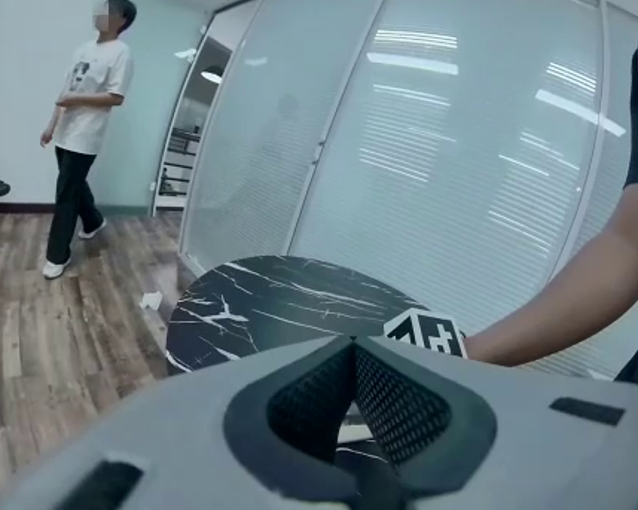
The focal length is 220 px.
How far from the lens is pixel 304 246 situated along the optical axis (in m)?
1.097

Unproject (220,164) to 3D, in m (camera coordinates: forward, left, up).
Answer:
(1.403, 0.676, 0.594)

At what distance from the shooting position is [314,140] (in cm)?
99.3

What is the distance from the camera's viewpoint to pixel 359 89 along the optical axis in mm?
841

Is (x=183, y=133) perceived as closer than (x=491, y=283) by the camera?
No

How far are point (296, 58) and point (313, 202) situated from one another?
0.863 metres

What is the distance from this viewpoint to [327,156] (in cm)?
96.8

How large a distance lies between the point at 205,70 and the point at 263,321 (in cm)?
294.7

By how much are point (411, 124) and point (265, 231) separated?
90.0cm

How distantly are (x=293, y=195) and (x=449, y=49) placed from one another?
984 mm

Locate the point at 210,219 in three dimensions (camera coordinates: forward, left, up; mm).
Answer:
(1519, 768, 237)

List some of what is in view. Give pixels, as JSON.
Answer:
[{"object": "glass wall", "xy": [469, 147]}]

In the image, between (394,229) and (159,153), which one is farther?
(159,153)

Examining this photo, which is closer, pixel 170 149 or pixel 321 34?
pixel 321 34

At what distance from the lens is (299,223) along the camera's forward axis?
1.092 metres

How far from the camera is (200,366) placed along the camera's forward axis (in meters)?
0.328

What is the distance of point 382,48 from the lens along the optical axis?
748mm

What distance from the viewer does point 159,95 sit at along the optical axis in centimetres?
169.9
